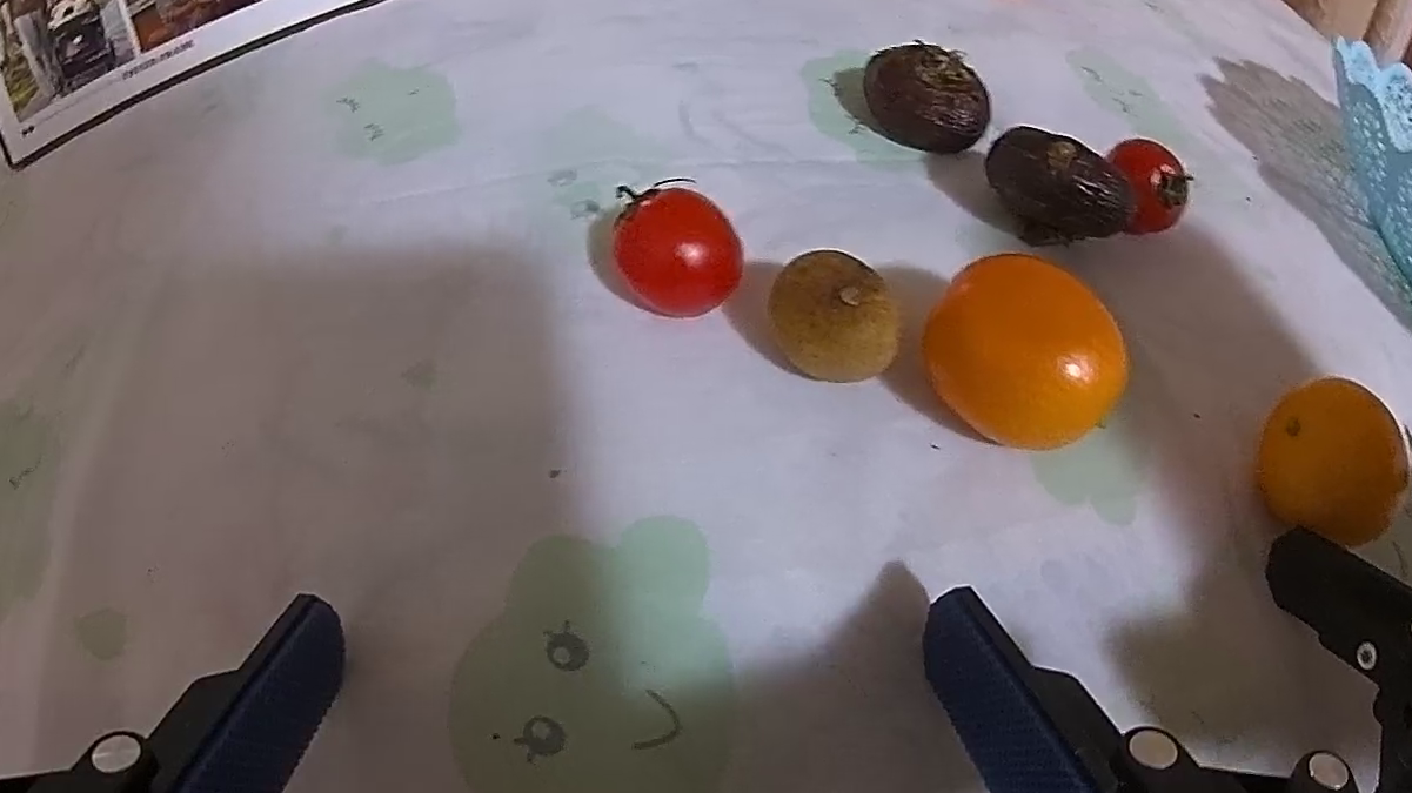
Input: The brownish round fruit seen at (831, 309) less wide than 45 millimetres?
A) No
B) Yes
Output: B) Yes
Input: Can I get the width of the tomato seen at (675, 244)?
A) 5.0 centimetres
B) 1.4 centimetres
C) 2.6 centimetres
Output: C) 2.6 centimetres
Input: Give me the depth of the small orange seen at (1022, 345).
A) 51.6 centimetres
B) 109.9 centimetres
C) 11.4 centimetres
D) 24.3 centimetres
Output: C) 11.4 centimetres
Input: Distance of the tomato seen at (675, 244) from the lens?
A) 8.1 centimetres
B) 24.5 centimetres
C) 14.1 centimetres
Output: C) 14.1 centimetres
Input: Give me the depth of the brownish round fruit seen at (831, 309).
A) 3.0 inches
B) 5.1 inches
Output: B) 5.1 inches
